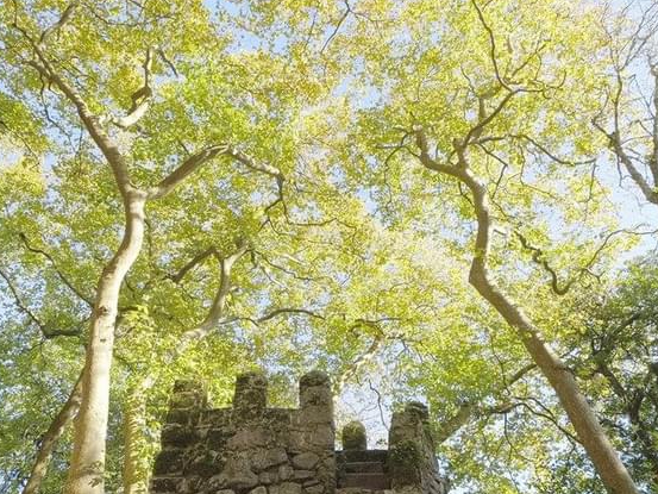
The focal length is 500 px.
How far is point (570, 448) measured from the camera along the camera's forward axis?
32.0ft

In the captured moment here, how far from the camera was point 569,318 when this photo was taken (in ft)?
32.4

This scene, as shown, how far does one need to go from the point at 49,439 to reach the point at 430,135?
10.3 meters

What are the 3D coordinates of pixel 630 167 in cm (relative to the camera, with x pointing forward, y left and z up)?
(1084, -631, 166)

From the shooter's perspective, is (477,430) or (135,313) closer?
(135,313)

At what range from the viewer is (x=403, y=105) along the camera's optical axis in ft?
37.3

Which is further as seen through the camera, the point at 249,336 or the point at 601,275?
the point at 249,336

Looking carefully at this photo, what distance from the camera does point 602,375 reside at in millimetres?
10044

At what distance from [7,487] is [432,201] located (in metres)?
15.0

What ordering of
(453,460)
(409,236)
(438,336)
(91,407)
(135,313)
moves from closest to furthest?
(91,407)
(135,313)
(453,460)
(438,336)
(409,236)

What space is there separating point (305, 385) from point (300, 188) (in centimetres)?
801

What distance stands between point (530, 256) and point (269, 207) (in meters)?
5.73

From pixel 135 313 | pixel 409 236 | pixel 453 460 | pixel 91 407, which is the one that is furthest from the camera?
pixel 409 236

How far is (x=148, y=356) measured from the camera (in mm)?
8113

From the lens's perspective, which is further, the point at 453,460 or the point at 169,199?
the point at 169,199

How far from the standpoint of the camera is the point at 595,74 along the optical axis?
33.4ft

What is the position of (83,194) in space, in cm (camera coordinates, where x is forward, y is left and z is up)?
(1221, 602, 128)

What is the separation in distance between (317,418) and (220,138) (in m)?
6.49

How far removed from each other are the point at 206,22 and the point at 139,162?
3271mm

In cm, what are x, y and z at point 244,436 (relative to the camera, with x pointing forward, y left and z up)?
(503, 86, -193)

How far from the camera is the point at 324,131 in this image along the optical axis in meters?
13.6

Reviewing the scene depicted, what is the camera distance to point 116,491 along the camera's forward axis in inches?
565

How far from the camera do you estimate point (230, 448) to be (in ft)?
16.3
